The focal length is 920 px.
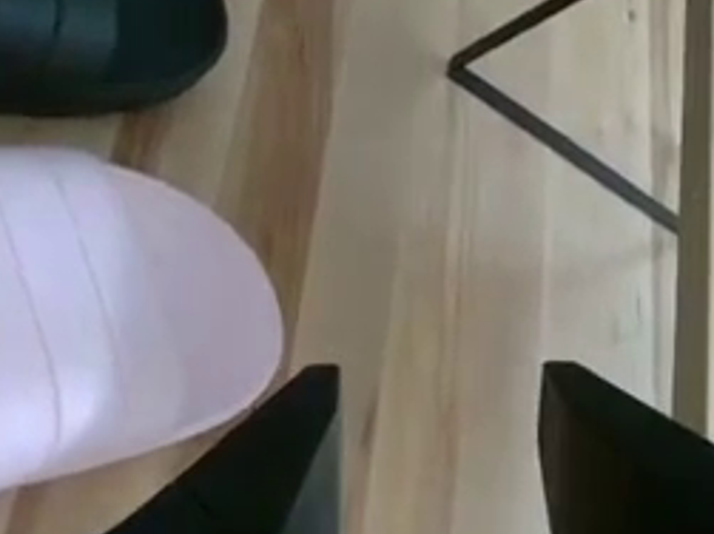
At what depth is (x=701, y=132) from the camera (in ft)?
1.020

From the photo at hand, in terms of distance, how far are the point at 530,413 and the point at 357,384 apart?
10.1cm

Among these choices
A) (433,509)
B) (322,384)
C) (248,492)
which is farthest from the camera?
(433,509)

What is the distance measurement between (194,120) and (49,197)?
109 mm

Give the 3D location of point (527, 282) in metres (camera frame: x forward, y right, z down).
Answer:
(0.450, 0.084, 0.007)

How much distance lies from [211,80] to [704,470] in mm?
317

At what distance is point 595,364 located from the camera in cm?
46.6

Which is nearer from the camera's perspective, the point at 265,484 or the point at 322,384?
the point at 265,484

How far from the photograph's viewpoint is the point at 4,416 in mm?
223

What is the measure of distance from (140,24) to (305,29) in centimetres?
10.8

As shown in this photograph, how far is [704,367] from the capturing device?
27.2cm

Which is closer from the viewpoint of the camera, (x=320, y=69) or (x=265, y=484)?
(x=265, y=484)

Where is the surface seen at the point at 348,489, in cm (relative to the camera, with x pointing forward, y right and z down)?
(35.4, -0.3, 8.5)

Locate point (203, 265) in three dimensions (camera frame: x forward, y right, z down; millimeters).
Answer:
(303, -50, -1)

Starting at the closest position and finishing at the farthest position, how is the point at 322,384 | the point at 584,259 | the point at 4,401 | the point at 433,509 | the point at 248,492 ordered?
the point at 248,492 < the point at 322,384 < the point at 4,401 < the point at 433,509 < the point at 584,259

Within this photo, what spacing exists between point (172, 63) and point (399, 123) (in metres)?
0.134

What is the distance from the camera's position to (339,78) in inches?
16.16

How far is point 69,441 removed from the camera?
24.1 centimetres

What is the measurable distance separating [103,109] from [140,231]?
0.063m

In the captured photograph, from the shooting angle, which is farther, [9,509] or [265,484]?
[9,509]

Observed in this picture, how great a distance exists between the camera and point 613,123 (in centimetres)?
53.4

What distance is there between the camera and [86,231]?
0.260m

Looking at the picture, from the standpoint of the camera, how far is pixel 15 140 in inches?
12.18
